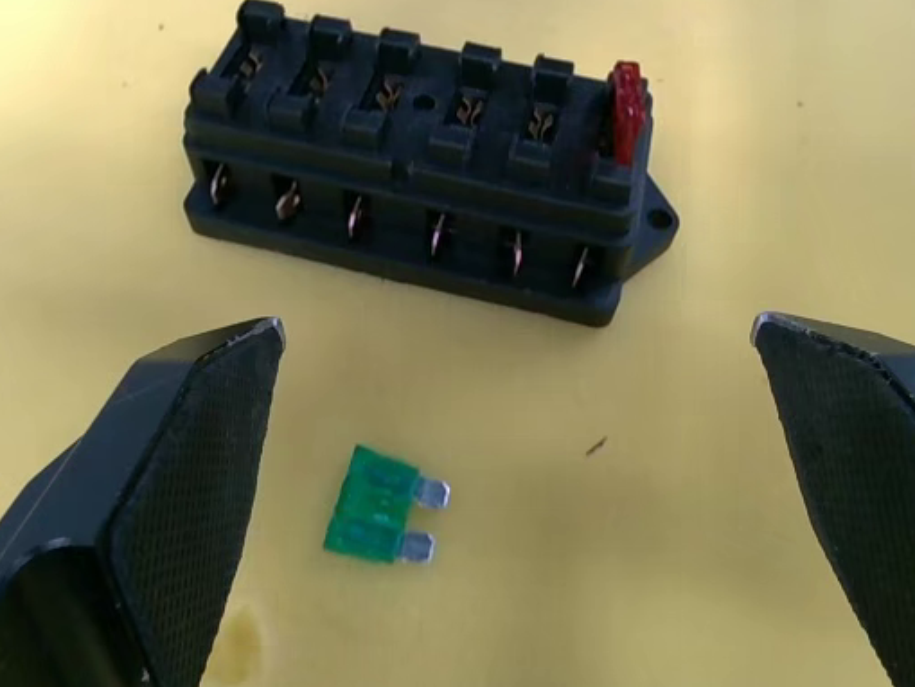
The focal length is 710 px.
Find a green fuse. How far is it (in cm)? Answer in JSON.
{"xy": [374, 508], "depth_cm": 12.2}
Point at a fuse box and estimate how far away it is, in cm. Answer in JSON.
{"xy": [425, 180], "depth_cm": 13.8}
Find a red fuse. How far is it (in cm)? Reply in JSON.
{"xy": [624, 112], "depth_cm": 13.5}
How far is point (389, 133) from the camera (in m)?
0.142
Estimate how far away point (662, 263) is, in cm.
15.5
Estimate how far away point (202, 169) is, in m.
0.150
